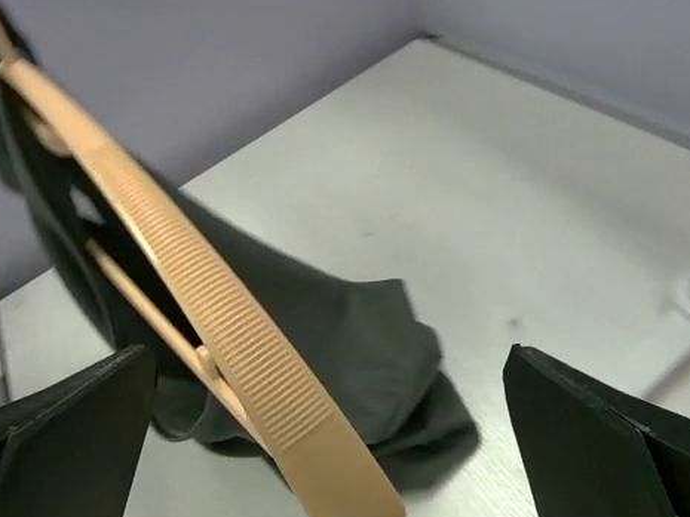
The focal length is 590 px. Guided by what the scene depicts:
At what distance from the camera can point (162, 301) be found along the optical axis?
0.877 feet

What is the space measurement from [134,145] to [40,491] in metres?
0.748

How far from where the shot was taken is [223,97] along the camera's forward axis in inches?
31.91

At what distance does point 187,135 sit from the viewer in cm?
81.0

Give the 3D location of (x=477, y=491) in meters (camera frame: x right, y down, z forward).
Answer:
(0.094, 0.166, 0.414)

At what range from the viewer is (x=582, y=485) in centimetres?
10.3

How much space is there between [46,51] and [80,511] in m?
0.694

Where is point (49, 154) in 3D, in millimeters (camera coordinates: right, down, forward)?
(-135, -48, 264)

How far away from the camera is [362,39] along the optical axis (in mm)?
881

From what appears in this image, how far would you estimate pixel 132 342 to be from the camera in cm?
30.6

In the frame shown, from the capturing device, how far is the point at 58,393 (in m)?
0.105

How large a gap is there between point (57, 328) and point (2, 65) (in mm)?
476

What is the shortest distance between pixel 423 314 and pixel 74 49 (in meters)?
0.510

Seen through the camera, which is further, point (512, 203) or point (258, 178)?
point (258, 178)

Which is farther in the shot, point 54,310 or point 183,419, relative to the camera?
point 54,310

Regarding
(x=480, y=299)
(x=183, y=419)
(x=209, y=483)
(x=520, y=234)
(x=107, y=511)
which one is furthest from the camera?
(x=520, y=234)

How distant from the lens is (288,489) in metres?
0.454

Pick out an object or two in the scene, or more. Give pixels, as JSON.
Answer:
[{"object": "hanger", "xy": [192, 286]}]
